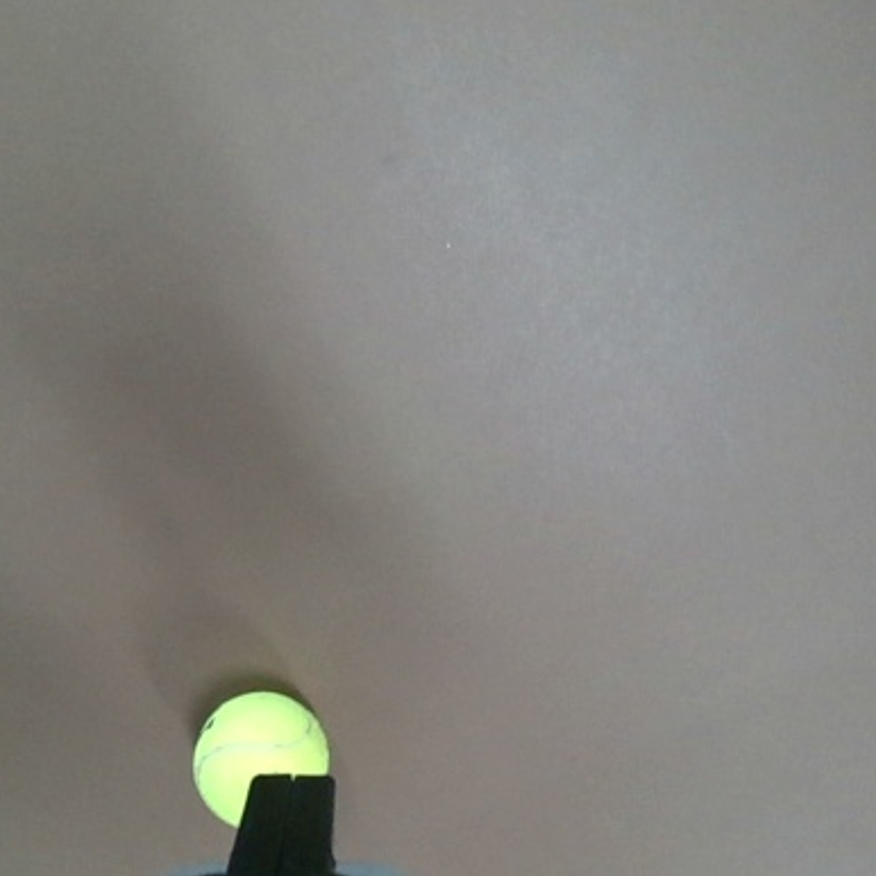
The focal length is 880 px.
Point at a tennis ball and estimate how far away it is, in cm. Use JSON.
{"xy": [255, 734], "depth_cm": 41.3}
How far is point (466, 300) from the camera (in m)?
0.404
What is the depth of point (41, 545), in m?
0.446
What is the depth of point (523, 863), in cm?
47.4
